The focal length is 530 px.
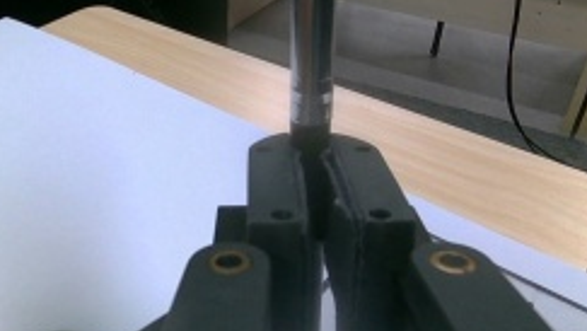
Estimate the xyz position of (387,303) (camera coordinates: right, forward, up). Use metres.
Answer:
(0.014, 0.081, -0.021)

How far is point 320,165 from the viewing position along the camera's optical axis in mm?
108

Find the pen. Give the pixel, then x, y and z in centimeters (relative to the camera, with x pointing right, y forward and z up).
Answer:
[312,13], at (0.3, 9.5, 2.8)

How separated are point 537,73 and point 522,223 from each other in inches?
59.88

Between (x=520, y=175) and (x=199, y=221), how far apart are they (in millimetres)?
206

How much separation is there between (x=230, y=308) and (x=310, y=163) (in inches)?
2.10

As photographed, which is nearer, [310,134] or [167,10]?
[310,134]

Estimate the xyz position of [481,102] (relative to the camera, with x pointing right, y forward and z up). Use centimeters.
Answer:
(54.8, 156.1, 18.5)

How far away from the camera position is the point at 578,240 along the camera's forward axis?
0.985ft

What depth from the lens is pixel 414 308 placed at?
0.071 m

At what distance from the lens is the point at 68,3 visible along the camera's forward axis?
1.103 m

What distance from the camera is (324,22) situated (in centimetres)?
9.6

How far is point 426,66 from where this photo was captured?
1.720 meters

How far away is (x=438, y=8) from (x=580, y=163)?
20.97 inches

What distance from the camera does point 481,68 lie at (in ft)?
5.569

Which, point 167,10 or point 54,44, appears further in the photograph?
point 167,10

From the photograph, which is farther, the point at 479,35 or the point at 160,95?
the point at 479,35

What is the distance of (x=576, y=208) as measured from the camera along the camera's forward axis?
0.320 metres
